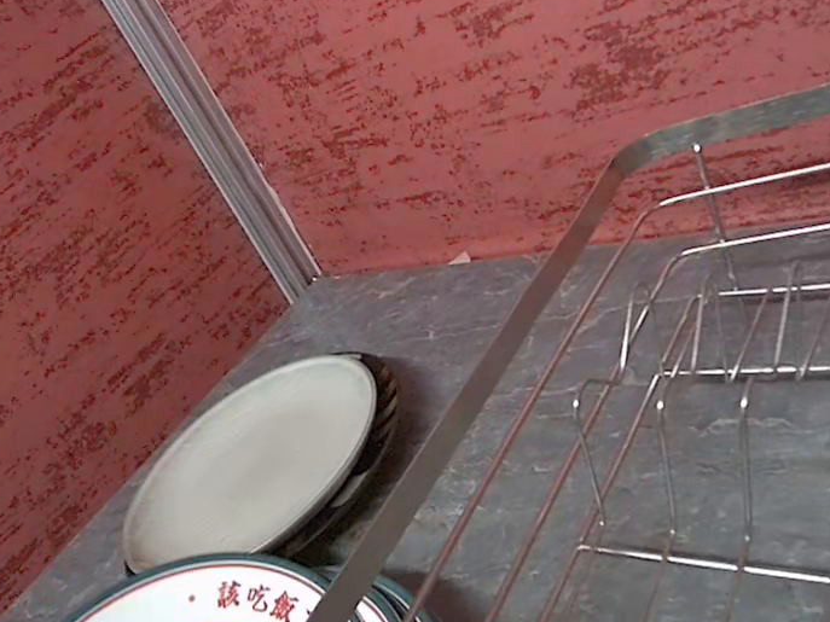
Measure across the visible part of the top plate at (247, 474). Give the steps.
True size ≈ 20.6 cm
Opposite edges: (125, 563), (374, 379)
Apparent size = √((374 − 125)² + (563 − 379)²) = 310 px
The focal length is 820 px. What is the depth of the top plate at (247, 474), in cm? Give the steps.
Distance from the camera = focal length × true size ÷ apparent size = 820 × 20.6 ÷ 310 = 54.5 cm
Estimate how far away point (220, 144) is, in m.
0.84
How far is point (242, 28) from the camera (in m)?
0.73
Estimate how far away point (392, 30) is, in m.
0.63
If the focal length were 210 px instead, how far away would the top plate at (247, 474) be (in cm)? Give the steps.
Distance from the camera = focal length × true size ÷ apparent size = 210 × 20.6 ÷ 310 = 14.0 cm
